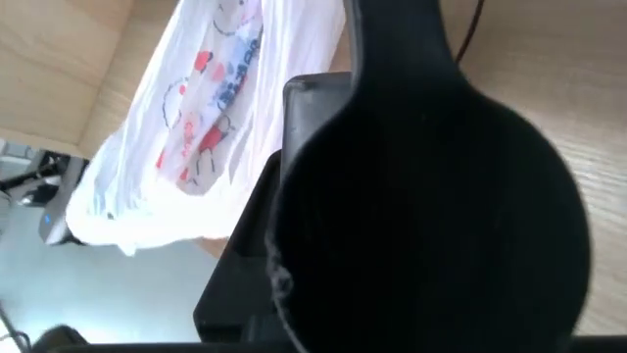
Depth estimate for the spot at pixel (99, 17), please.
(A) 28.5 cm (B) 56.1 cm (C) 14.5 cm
(B)

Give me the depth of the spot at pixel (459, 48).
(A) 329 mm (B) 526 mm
(A)

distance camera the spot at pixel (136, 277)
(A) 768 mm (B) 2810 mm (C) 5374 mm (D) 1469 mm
(D)

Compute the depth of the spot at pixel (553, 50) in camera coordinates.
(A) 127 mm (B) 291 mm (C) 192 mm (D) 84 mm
(B)

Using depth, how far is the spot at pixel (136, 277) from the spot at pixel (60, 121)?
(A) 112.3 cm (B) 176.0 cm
(A)

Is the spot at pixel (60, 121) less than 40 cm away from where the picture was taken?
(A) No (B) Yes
(A)

